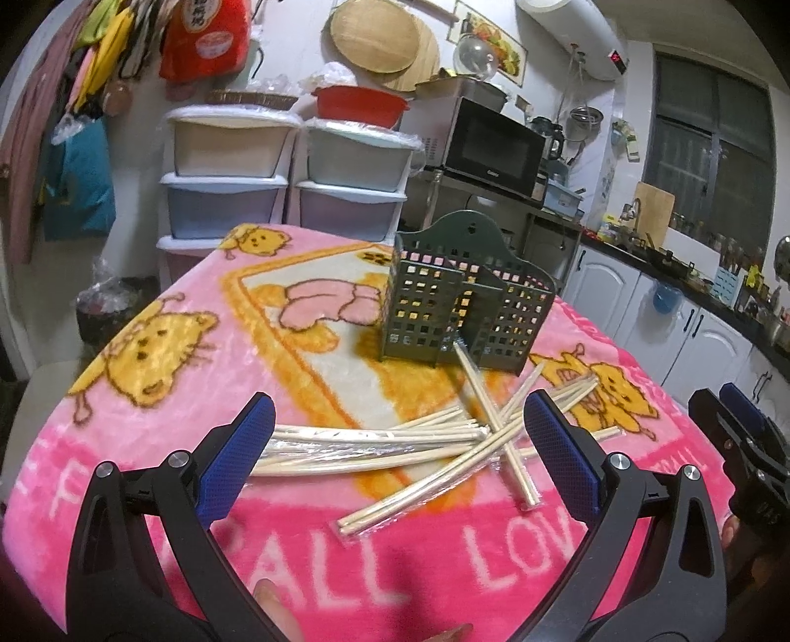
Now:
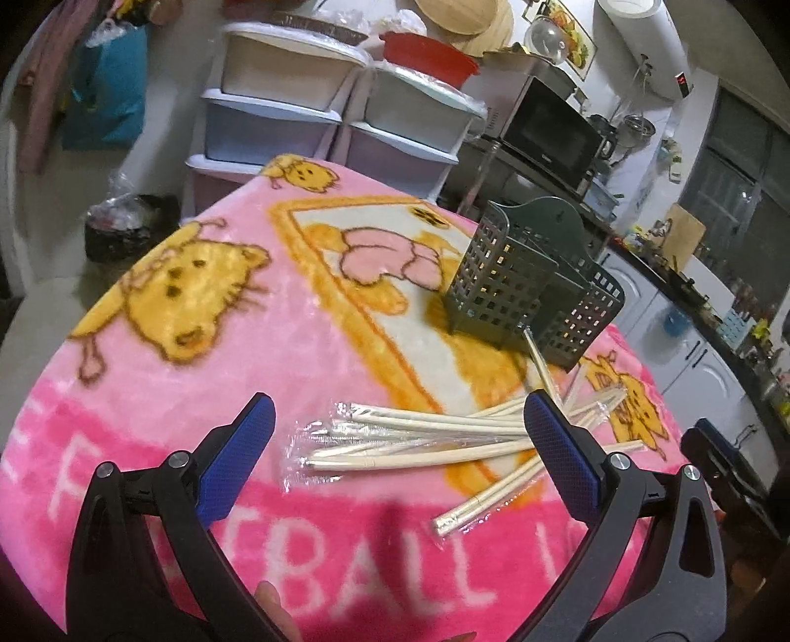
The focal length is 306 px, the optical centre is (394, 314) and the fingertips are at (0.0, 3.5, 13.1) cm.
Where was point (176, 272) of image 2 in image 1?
[144, 341]
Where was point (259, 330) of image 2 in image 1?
[205, 378]
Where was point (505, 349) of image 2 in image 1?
[440, 366]
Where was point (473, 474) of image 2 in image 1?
[387, 481]
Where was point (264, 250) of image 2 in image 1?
[215, 314]
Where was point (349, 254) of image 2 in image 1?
[289, 306]
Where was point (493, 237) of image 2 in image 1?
[393, 265]
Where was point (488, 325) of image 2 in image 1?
[415, 346]
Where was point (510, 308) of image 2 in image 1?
[431, 326]
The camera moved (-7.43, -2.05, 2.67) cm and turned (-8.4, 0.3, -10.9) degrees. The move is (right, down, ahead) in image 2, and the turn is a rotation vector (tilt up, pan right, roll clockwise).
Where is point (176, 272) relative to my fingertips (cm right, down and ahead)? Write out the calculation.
In image 1: (144, 341)
Lens distortion: too large to triangulate
Depth: about 20.4 cm
Right of the camera: about -18.1 cm
Down from the camera: about -3.5 cm
Offset = (right, down, depth) - fingertips = (-18.1, -3.5, 20.4) - (0.0, 3.5, 13.1) = (-18.1, -7.0, 7.3) cm
Between the fingers? no
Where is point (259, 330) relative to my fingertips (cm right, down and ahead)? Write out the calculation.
In image 1: (205, 378)
Lens distortion: too large to triangulate
Depth: about 19.8 cm
Right of the camera: about -9.4 cm
Down from the camera: about 1.1 cm
Offset = (right, down, depth) - fingertips = (-9.4, 1.1, 19.8) - (0.0, 3.5, 13.1) = (-9.4, -2.4, 6.7) cm
Between the fingers? no
